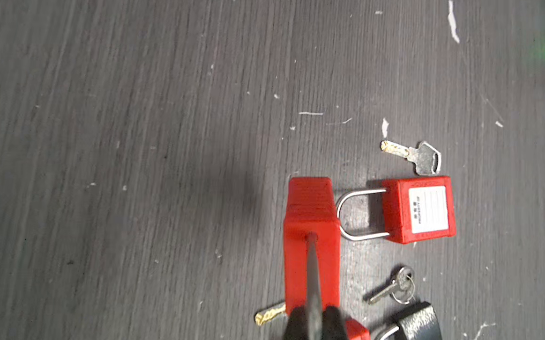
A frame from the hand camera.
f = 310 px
- Tell me how far it is between the red padlock at (x=311, y=239) and pixel (x=28, y=197). Measure in centimeters. Digits only.
= 14
- Given pixel (x=515, y=29) and the red padlock at (x=311, y=239), return the one closer to the camera.
= red padlock at (x=311, y=239)
- If you stretched a string from pixel (x=91, y=165) straight to pixel (x=496, y=139), how long would it be, in centimeters? Digits only.
= 29
- How far are pixel (x=515, y=29) and pixel (x=208, y=173) from each other, in centimeters? Digits only.
= 29
- Work out whether pixel (x=282, y=48) or pixel (x=91, y=165) is the more distant one.
= pixel (x=282, y=48)
